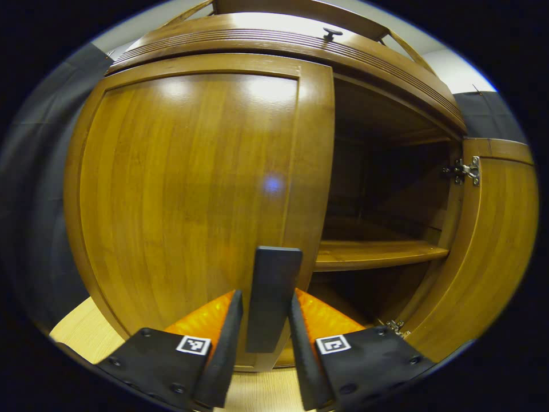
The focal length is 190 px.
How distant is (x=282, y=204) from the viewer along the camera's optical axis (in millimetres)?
138

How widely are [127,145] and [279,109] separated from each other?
0.134 metres

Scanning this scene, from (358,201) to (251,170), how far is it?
466mm

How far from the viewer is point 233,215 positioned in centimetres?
13.4

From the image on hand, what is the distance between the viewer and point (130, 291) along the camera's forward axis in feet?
0.441

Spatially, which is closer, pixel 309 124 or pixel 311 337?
pixel 311 337

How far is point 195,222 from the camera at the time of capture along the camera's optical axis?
0.437 feet

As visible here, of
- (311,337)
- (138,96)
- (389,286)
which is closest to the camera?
(311,337)

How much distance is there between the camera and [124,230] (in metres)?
0.125

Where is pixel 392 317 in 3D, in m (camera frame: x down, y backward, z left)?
(0.291, -0.281, -0.283)

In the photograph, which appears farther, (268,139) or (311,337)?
(268,139)

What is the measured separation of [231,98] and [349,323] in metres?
0.193

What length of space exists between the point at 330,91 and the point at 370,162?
431mm

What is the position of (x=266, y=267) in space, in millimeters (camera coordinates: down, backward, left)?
(49, -122, 5)

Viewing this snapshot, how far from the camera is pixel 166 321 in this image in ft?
0.483

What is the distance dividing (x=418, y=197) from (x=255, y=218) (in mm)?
342

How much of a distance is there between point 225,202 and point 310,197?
6.5 cm

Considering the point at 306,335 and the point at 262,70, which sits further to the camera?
the point at 262,70

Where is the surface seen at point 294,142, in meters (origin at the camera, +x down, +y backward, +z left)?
(-0.054, -0.130, -0.015)

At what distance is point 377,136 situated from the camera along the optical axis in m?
0.359

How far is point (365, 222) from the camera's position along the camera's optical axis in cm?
45.4

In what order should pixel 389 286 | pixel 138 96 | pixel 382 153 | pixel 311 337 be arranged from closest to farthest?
pixel 311 337 < pixel 138 96 < pixel 389 286 < pixel 382 153

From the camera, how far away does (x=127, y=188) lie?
119mm
